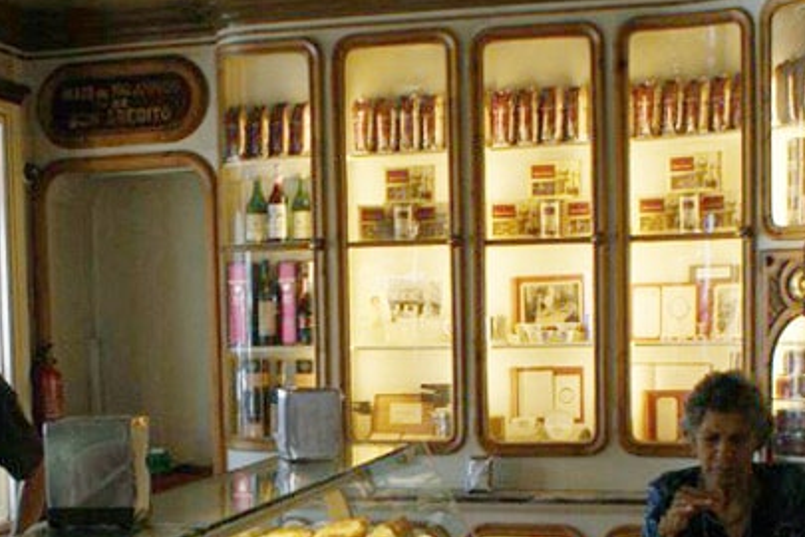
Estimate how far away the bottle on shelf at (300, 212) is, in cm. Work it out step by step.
Edge pixels: (302, 177), (302, 240)
True span ≈ 29.0 cm
Apparent span = 240 - 177 = 63 px
Focal length ≈ 1490 px
Depth = focal length · true span / apparent span = 1490 · 29.0 / 63 = 685.9 cm
